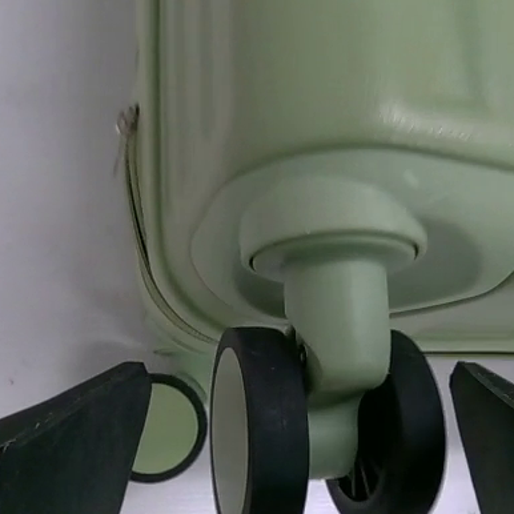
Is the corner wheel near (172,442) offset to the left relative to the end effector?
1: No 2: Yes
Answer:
2
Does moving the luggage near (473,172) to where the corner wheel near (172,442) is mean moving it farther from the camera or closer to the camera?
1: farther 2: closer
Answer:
1
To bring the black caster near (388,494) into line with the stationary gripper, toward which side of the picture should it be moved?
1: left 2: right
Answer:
1
